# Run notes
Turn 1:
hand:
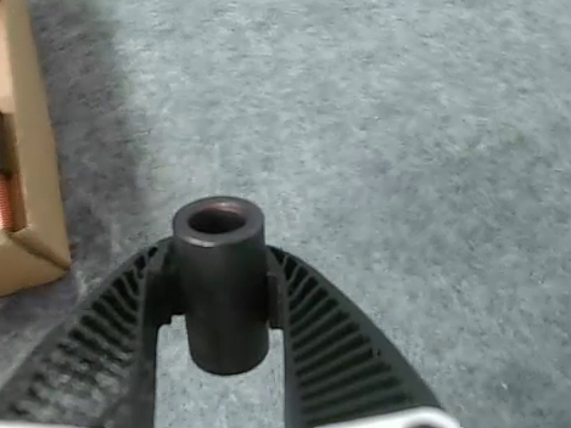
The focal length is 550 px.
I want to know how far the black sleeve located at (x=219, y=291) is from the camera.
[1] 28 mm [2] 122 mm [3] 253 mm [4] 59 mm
2
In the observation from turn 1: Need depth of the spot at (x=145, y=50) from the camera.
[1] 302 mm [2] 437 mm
1
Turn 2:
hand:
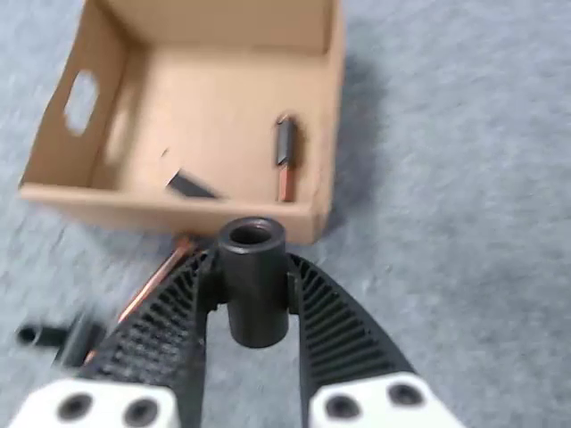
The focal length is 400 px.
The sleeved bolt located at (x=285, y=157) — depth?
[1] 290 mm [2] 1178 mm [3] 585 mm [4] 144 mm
1
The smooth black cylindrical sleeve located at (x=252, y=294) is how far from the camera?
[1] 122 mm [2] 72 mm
1
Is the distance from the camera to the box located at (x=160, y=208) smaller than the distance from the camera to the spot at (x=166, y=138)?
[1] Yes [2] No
1
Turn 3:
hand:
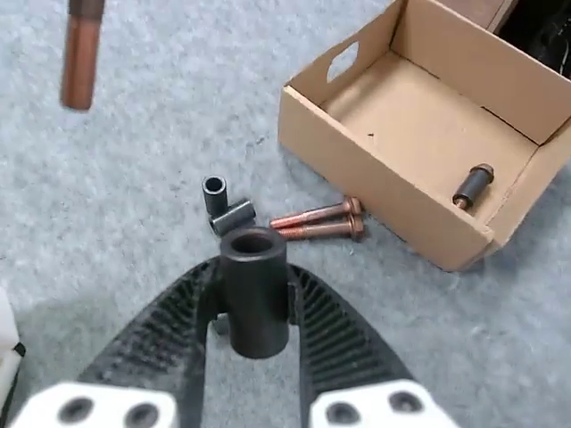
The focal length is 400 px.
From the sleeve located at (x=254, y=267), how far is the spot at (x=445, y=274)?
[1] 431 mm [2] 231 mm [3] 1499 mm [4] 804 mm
2
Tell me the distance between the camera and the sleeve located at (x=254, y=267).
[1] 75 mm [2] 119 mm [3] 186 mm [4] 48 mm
2
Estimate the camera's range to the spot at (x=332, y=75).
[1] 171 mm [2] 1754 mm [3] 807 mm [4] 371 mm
4
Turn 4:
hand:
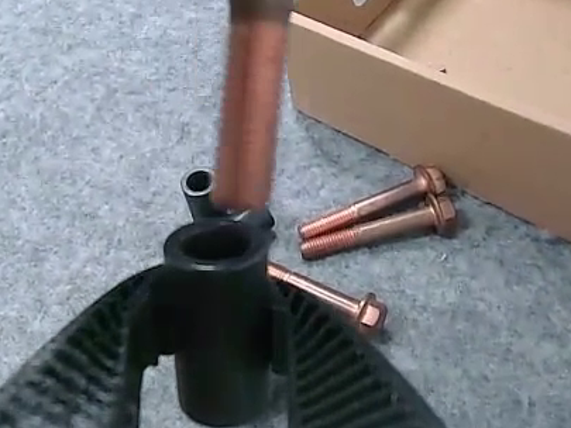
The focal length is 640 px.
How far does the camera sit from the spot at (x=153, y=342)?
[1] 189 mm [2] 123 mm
2
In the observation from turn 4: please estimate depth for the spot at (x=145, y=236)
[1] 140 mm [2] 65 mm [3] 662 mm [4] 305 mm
4
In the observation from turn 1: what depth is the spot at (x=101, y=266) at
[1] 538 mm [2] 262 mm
2
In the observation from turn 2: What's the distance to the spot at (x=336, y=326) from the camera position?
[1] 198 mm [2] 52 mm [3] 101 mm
3
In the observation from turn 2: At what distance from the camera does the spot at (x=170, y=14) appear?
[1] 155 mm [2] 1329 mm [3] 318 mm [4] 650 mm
3
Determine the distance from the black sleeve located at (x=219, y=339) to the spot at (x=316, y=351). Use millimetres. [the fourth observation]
23 mm
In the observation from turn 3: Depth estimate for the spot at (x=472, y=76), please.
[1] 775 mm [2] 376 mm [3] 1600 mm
2
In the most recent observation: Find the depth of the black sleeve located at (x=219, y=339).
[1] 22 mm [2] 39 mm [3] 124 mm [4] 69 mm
3
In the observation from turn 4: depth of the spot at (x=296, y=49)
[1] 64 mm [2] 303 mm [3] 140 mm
2
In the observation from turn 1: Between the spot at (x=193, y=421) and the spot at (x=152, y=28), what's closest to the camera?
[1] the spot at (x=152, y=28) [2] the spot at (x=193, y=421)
2
